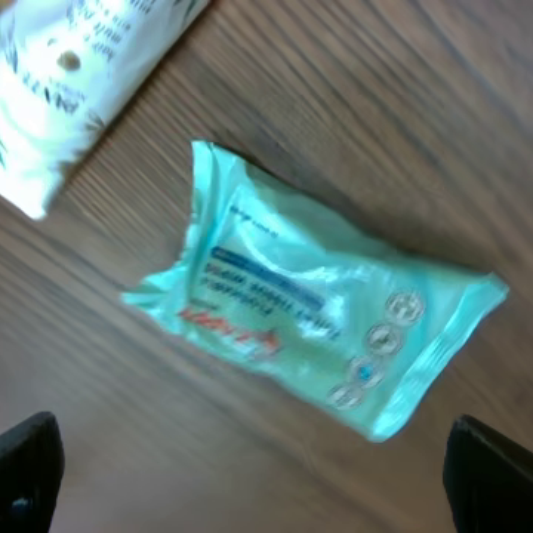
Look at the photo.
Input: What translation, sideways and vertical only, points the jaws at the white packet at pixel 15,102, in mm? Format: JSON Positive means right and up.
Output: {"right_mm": -88, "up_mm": 52}
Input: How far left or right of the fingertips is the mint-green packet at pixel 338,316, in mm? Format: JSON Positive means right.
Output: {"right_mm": 34}
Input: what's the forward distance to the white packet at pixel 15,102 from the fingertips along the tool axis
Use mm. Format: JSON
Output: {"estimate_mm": 114}
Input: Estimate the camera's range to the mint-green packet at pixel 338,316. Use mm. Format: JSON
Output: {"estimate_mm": 186}
